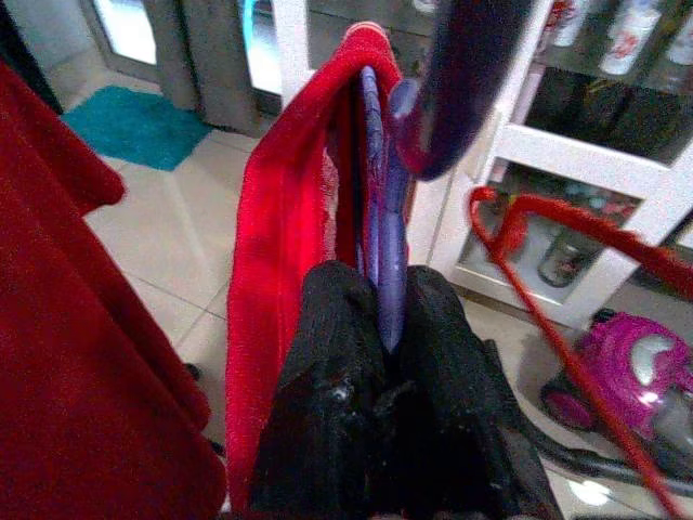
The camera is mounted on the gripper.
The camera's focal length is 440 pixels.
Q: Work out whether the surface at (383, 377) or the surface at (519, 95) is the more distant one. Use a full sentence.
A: Between the surface at (383, 377) and the surface at (519, 95), the one lying at greater depth is the surface at (519, 95).
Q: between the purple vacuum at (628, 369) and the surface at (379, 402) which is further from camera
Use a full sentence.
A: Between the purple vacuum at (628, 369) and the surface at (379, 402), the object deeper in the scene is the purple vacuum at (628, 369).
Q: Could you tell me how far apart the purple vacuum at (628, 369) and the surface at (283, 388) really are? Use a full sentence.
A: Measured point to point, the purple vacuum at (628, 369) and the surface at (283, 388) are 88.5 cm apart.
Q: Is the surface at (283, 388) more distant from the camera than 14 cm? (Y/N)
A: N
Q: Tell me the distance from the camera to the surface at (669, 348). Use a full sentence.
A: The range from the camera to the surface at (669, 348) is 78.8 cm.
